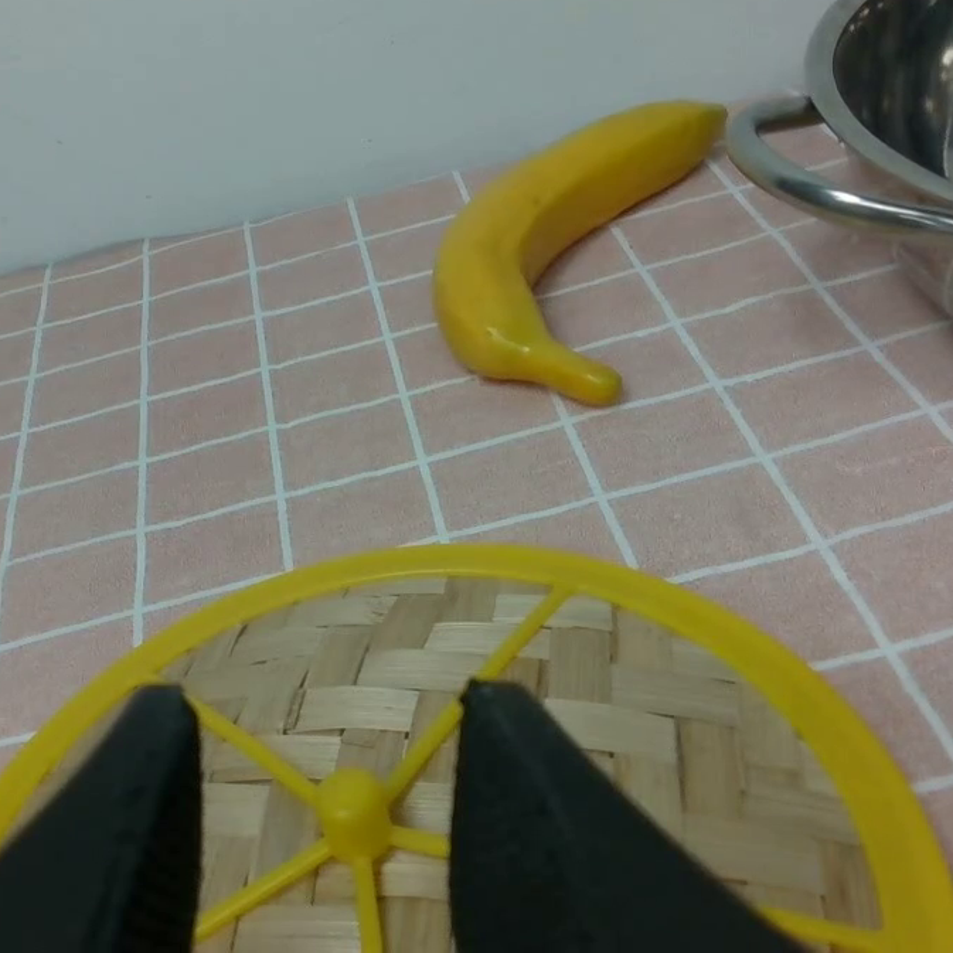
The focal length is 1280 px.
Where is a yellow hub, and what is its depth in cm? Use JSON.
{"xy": [353, 799], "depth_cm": 25.6}
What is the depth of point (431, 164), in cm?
53.5
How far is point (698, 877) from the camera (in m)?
0.083
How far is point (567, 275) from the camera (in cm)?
45.1
